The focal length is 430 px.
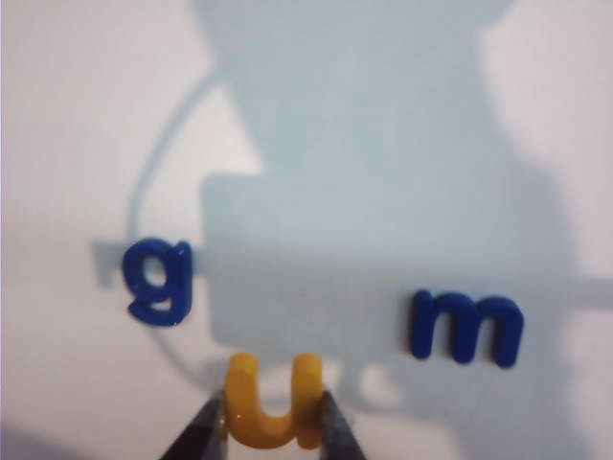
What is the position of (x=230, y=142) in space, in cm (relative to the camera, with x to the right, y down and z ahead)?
(-2.5, -2.7, 13.5)

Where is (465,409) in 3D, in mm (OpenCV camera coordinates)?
(54, 64, 154)

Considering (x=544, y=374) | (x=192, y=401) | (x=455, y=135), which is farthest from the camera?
(x=192, y=401)

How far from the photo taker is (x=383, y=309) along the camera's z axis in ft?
0.479

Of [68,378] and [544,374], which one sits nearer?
[544,374]

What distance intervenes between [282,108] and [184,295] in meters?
0.072

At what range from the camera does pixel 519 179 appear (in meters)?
0.127

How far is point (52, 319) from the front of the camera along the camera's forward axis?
167mm

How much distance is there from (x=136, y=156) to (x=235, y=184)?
33 millimetres

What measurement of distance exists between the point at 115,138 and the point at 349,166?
7.5cm

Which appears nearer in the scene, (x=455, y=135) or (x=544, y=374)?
(x=455, y=135)

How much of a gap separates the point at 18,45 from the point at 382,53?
11.1 cm

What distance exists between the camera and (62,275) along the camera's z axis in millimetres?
160

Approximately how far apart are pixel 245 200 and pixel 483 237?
7.5 centimetres

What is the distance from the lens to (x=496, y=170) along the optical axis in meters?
0.127

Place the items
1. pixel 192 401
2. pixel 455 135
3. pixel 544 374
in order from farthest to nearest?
pixel 192 401, pixel 544 374, pixel 455 135

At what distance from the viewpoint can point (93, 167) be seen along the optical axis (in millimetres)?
144

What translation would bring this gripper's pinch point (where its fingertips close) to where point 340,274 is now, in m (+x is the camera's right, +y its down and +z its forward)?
(0.018, -0.022, 0.048)

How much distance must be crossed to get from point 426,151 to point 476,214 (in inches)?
0.96

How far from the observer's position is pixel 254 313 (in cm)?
15.4

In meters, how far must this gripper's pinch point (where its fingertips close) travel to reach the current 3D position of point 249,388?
0.010

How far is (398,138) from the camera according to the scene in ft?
0.418

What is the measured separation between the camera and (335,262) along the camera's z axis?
143 mm

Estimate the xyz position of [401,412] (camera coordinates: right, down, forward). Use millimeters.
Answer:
(32, 66, 158)

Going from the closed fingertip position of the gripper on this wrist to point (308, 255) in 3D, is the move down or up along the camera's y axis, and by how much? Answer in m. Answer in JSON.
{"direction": "up", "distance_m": 0.028}

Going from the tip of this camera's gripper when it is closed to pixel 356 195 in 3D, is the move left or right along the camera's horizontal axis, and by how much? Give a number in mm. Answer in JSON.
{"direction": "right", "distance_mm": 23}
